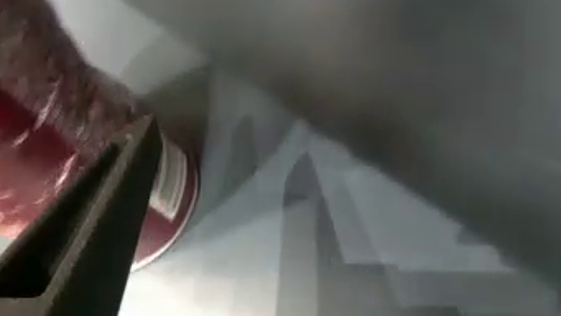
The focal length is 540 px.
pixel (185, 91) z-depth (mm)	251
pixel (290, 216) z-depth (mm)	218
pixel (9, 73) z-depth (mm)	133
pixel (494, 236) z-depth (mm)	199
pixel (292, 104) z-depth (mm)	238
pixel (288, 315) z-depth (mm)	203
